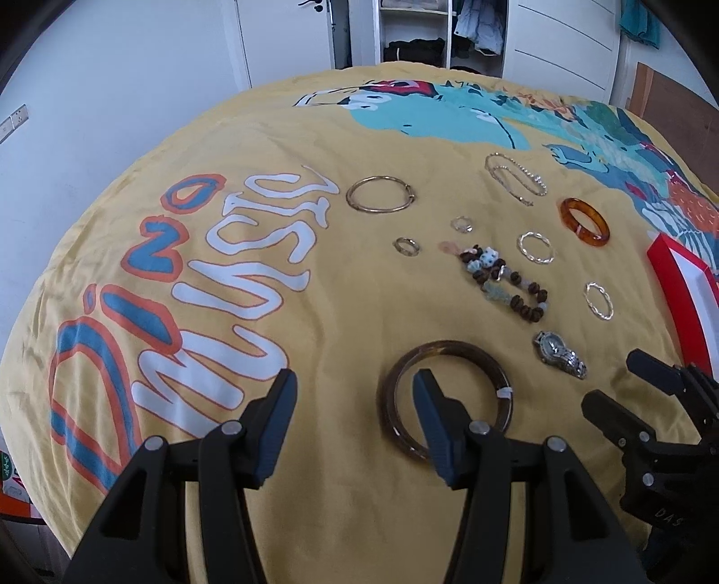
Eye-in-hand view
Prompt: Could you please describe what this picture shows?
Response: Black robot grippers are positioned over a yellow printed cloth on which bracelets, rings, a beaded bracelet, a chain and a watch are laid out, with white doors and an open closet in the background.

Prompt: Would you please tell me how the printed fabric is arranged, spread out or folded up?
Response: Spread out

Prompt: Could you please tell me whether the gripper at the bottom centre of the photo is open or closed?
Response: The gripper is open.

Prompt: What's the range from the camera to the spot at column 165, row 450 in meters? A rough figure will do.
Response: about 0.06 meters

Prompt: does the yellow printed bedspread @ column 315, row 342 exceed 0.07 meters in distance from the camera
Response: yes

